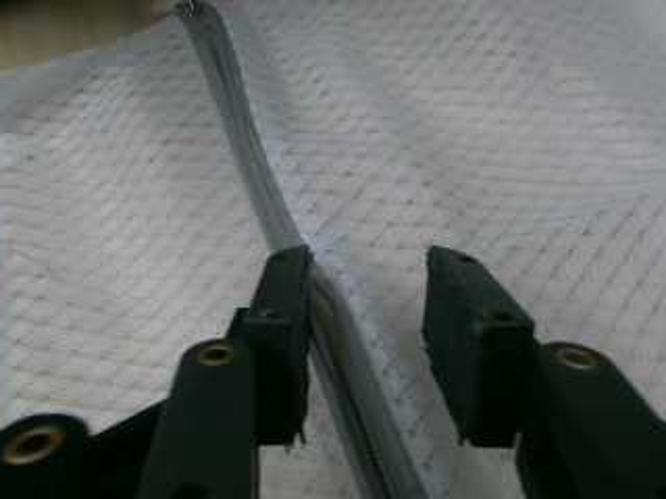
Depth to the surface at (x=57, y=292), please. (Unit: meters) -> About 0.125 m
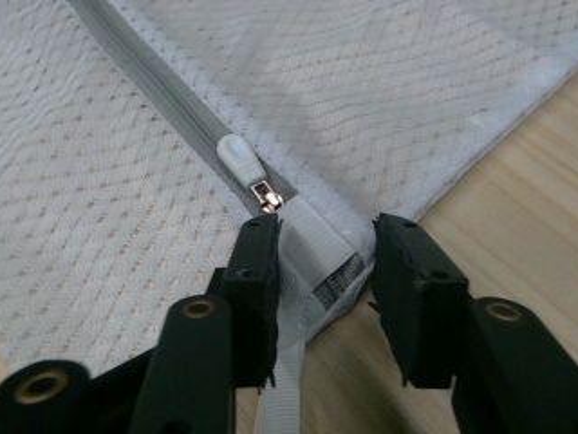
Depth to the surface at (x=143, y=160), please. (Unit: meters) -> About 0.131 m
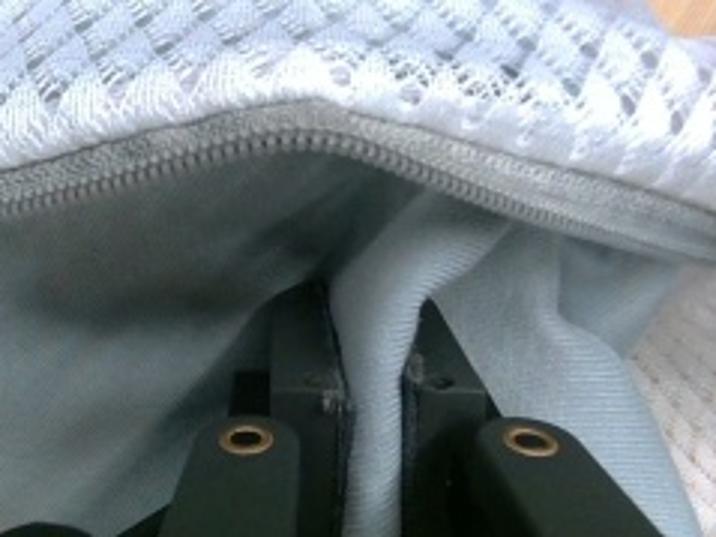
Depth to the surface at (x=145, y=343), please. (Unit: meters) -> About 0.101 m
